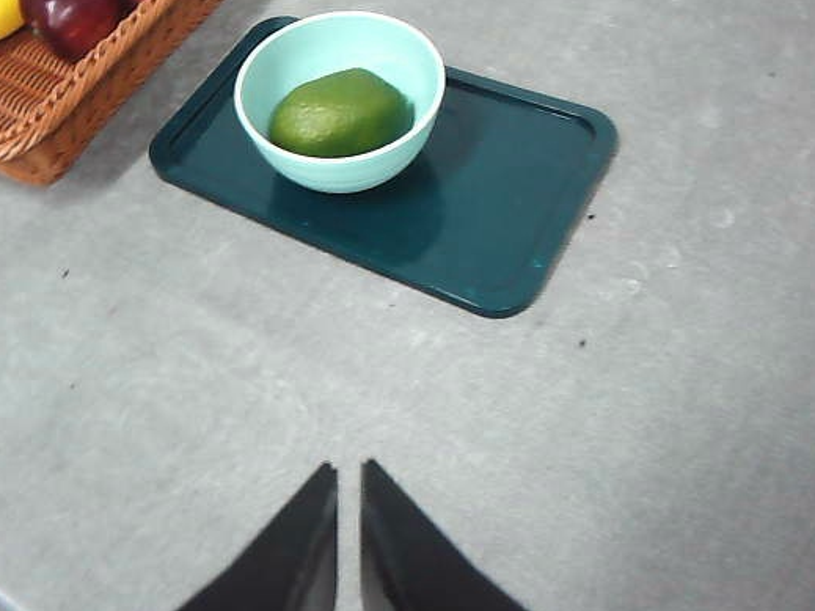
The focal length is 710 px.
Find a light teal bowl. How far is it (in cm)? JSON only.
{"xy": [317, 46], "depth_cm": 43.5}
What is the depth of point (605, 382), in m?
0.364
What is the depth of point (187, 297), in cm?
41.4
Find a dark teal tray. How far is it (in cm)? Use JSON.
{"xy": [470, 226], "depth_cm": 41.7}
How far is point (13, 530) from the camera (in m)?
0.352
